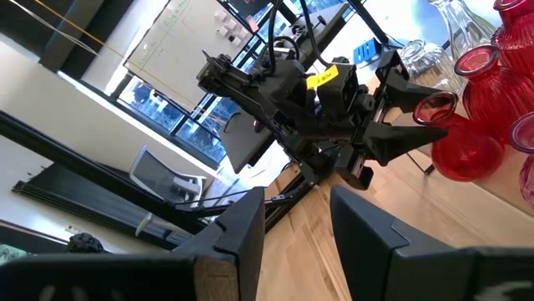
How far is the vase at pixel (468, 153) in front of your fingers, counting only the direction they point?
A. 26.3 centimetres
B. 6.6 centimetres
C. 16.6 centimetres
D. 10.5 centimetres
C
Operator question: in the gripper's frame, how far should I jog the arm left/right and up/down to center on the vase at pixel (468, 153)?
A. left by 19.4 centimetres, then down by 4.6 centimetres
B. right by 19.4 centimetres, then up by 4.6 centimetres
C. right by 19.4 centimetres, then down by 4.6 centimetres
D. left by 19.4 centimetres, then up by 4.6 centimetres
C
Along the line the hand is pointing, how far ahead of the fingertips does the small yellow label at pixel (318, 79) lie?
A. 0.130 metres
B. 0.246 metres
B
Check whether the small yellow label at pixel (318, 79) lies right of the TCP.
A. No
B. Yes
B
